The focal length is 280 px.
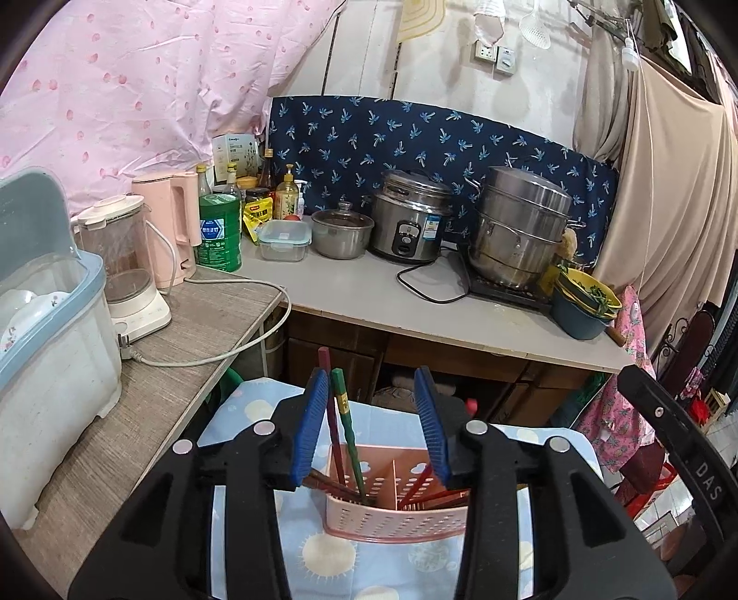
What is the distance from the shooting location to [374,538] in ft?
0.809

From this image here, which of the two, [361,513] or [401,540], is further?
[401,540]

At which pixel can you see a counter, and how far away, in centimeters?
(369, 295), 68.0 centimeters

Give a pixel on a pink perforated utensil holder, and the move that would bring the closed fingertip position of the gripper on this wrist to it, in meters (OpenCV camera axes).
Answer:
[392,519], offset (0.021, 0.163, 0.067)

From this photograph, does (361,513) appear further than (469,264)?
No

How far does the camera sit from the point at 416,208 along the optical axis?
0.771m

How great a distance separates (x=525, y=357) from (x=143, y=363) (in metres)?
0.758

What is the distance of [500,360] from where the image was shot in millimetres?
719

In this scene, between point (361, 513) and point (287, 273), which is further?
point (287, 273)

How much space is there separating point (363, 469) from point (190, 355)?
315 millimetres

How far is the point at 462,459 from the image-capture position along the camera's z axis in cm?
6.6

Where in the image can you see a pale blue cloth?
(323, 563)

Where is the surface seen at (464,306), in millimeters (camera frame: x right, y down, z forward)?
(248, 18, 716)

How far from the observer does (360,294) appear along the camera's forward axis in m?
0.672

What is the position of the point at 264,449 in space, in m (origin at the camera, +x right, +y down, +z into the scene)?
(-0.030, 0.043, 0.069)

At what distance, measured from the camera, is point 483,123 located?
82.4 centimetres

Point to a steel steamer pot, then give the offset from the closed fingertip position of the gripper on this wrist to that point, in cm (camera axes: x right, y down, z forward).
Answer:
(519, 225), offset (39.3, -22.7, 52.4)

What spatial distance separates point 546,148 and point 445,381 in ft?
3.371

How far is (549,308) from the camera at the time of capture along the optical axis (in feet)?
2.460

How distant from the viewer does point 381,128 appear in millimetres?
904

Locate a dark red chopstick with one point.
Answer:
(331,416)

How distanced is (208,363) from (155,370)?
9.3 cm

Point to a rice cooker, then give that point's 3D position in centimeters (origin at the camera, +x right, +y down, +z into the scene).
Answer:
[408,216], at (11.1, -23.5, 78.2)
